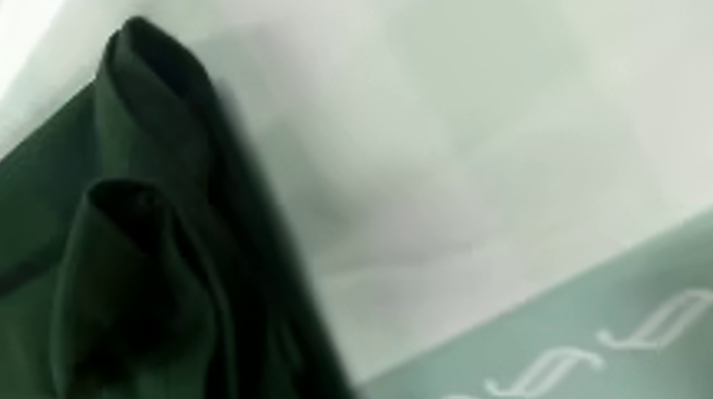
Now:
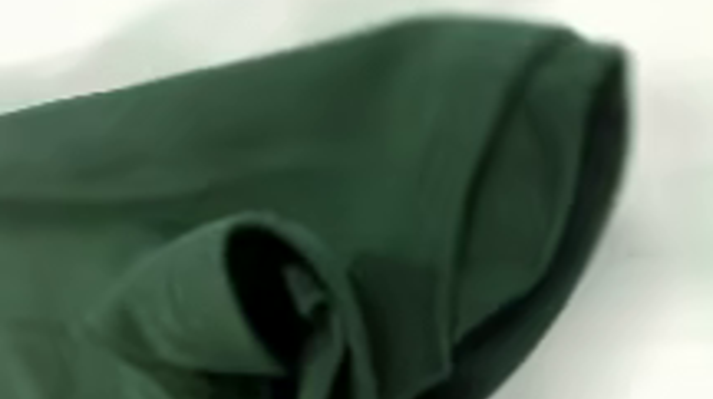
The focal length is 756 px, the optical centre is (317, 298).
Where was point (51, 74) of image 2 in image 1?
out of view
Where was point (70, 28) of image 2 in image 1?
out of view
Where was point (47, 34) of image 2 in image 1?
out of view
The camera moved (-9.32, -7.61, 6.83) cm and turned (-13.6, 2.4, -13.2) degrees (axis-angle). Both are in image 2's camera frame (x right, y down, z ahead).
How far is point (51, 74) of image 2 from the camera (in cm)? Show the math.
Same point in image 1: out of view, so can't triangulate
Depth ≈ 27.8 cm
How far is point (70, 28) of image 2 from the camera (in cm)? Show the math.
Same point in image 1: out of view, so can't triangulate
Depth ≈ 26.6 cm
